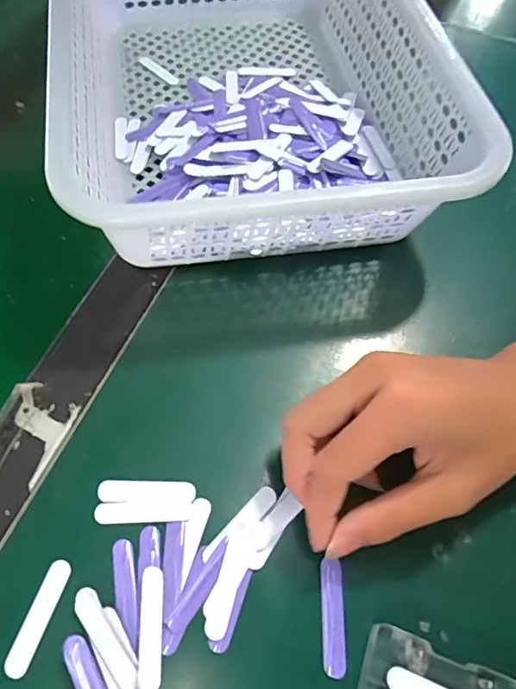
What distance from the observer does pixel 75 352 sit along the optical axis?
11.96 inches

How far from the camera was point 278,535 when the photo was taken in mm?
259

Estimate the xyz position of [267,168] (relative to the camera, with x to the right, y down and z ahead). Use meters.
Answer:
(0.005, -0.125, 0.359)

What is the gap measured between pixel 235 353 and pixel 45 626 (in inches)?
6.96

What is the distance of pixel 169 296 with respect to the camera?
331 millimetres

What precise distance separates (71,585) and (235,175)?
278 mm

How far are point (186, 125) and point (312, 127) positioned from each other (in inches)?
3.88

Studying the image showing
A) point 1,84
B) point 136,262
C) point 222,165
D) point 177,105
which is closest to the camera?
point 136,262

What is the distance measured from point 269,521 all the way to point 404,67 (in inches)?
13.28

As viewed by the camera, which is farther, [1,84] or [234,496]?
[1,84]

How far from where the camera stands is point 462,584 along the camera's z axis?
0.26 metres

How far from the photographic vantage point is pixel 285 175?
14.08 inches

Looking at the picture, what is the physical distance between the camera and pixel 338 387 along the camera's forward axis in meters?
0.25

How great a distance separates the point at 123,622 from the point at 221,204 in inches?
8.26

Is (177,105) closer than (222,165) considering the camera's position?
No

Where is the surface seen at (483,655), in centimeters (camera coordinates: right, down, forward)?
(10.4, 14.5, 24.9)

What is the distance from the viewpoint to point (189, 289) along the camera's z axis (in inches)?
13.26

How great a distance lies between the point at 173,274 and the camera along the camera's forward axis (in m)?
0.34

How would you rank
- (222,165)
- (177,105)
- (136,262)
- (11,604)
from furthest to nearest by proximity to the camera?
(177,105), (222,165), (136,262), (11,604)

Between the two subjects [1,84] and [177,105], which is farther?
[1,84]

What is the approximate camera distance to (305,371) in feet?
1.02

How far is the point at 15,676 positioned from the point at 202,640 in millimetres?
87

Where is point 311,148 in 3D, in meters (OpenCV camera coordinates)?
(0.038, -0.146, 0.381)
